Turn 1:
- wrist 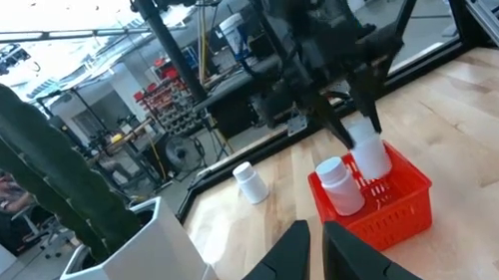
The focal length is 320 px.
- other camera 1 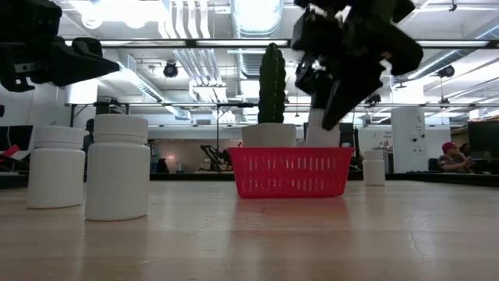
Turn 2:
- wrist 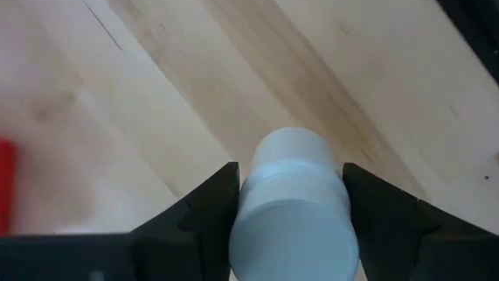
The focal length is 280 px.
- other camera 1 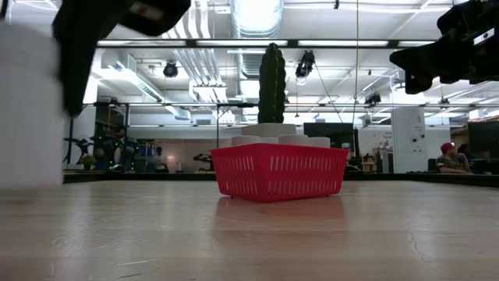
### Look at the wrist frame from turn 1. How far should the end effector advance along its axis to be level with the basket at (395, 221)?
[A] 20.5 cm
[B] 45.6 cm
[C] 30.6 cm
[A]

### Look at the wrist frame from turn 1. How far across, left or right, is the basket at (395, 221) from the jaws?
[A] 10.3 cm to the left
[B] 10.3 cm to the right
[B]

